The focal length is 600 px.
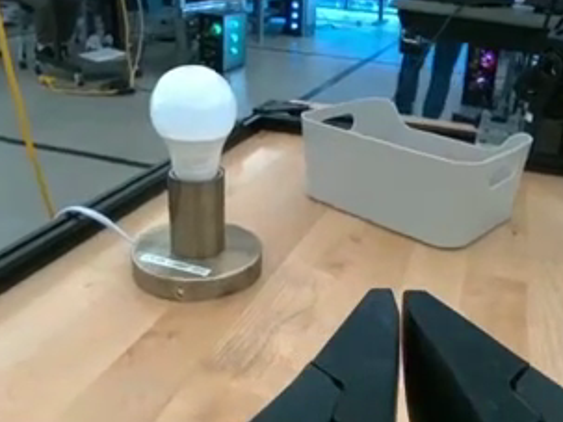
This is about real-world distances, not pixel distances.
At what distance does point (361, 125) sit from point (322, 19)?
4470 millimetres

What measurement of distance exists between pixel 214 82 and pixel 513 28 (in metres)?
0.835

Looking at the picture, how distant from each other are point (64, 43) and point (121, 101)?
1.830ft

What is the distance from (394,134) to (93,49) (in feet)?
12.837

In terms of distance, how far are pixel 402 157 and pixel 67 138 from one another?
118.05 inches

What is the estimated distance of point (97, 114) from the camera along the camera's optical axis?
369.0 cm

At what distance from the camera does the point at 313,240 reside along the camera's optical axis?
1.735 ft

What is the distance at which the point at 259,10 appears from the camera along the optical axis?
4.842 meters

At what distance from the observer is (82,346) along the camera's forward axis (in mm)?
389

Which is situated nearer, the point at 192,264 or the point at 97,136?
the point at 192,264

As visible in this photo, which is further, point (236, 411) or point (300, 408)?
point (236, 411)

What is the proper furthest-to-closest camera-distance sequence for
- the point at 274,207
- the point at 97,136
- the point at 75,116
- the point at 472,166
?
the point at 75,116 > the point at 97,136 > the point at 274,207 > the point at 472,166

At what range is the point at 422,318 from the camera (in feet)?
0.295

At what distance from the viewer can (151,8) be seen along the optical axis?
14.464 feet

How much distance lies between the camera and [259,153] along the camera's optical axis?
29.08 inches

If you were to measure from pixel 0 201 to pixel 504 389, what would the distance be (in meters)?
2.691

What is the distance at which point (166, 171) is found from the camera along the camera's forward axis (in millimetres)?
614

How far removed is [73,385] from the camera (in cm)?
35.5

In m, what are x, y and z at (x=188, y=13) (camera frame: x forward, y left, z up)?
(4.321, 0.646, 1.396)

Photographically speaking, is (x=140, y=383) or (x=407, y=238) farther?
(x=407, y=238)

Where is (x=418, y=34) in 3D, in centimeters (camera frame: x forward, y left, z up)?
(120.1, -28.2, 36.0)

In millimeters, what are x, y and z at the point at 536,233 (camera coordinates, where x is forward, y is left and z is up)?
(554, -243, -21)

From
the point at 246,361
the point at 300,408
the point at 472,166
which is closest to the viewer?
the point at 300,408
